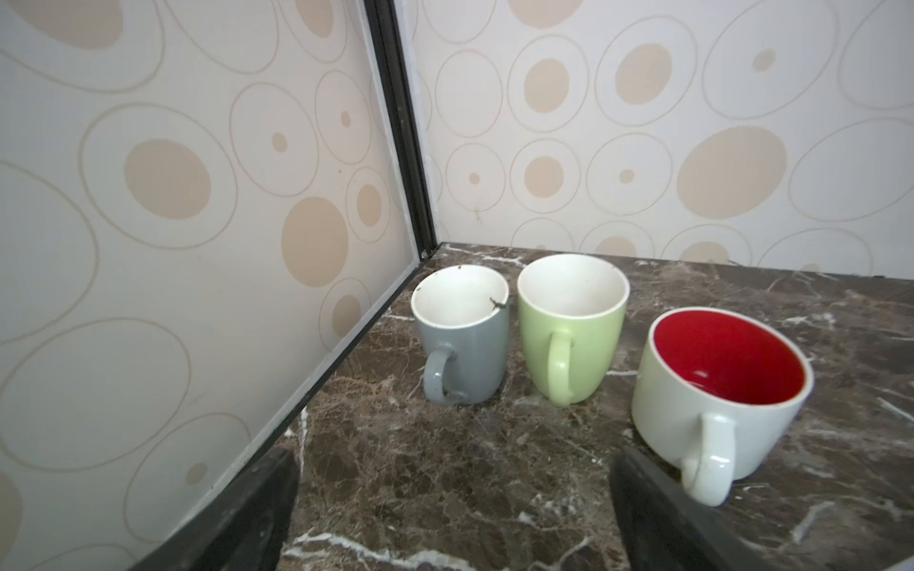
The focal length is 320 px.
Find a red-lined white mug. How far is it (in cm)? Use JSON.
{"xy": [725, 375], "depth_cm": 24.7}
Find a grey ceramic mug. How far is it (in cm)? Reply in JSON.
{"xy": [458, 302], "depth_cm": 29.7}
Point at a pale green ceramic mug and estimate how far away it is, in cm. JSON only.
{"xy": [572, 288], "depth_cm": 28.9}
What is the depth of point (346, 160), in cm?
43.0
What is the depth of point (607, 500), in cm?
22.1
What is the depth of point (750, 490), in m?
0.214
